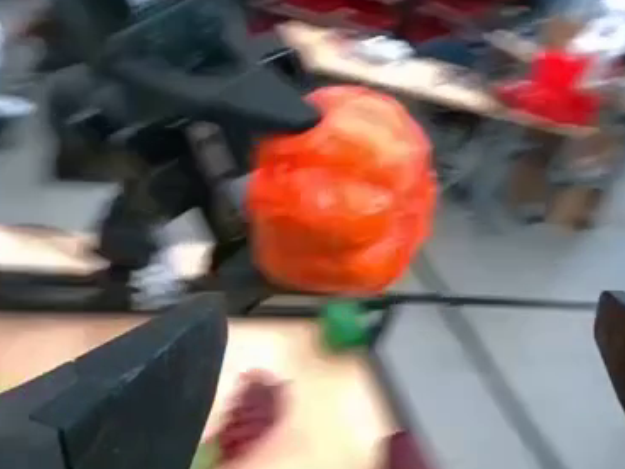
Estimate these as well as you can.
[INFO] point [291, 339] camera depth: 85.3 centimetres
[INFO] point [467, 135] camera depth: 355.7 centimetres
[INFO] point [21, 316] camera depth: 74.4 centimetres
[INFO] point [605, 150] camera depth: 355.4 centimetres
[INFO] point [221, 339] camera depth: 10.6 centimetres
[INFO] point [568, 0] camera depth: 463.5 centimetres
